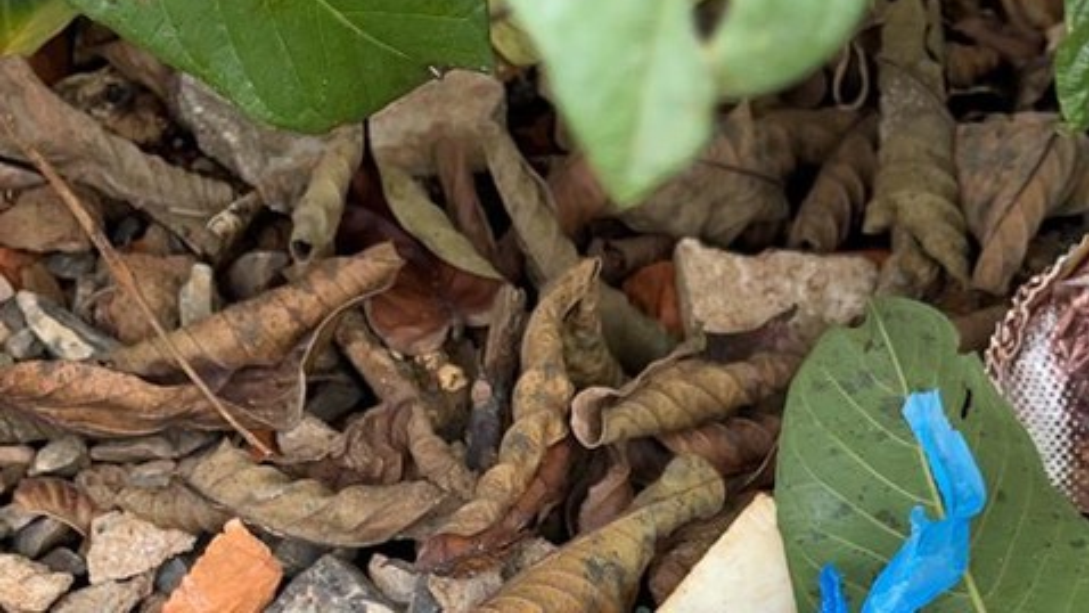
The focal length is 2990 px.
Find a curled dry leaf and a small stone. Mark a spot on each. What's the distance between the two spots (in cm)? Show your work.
Curled dry leaf: pixel (916, 153), depth ≈ 93.1 cm
Small stone: pixel (130, 548), depth ≈ 84.6 cm
Difference across the image ≈ 25.5 cm
Depth difference = 93.1 - 84.6 = 8.5 cm
Straight-line distance = √(difference across the image² + depth difference²) = √(25.5² + 8.5²) = 26.9 cm
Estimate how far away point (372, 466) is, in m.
0.860
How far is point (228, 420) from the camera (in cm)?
85.6
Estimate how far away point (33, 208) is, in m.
0.905
